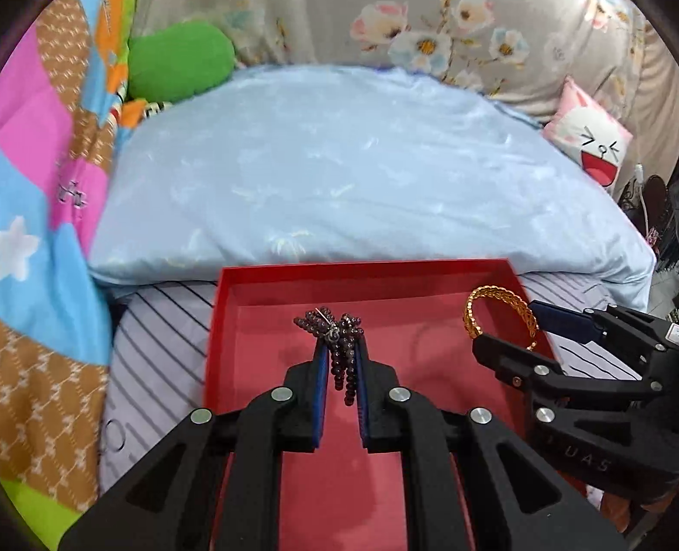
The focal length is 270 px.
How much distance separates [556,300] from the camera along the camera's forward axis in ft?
0.794

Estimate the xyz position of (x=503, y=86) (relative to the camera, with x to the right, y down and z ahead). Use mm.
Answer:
(632, -728, 682)

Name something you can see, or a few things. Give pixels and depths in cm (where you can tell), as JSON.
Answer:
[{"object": "pink cat cushion", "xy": [590, 140]}, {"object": "red tray", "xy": [219, 321], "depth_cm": 15.7}, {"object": "floral sheet", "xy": [469, 37]}, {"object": "colourful cartoon blanket", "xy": [38, 209]}, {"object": "dark purple bead bracelet", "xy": [340, 339]}, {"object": "green plush", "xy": [180, 63]}]

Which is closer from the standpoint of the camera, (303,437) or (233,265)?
(303,437)

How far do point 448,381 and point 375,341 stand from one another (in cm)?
6.8

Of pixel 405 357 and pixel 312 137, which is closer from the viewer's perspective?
pixel 405 357

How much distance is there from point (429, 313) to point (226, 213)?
20.1cm

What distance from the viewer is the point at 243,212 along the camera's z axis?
22.5cm

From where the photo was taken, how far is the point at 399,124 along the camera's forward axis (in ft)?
1.340

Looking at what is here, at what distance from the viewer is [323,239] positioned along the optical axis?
0.215 meters

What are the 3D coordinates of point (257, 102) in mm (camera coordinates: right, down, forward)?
(-165, -347, 435)

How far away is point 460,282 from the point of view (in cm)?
22.3

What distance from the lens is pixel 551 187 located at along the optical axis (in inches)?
14.76

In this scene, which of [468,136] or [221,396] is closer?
[221,396]

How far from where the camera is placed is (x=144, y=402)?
14.7cm

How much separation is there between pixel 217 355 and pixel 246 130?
340mm

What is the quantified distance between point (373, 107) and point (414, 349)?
0.476 metres

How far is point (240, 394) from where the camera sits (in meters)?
0.166
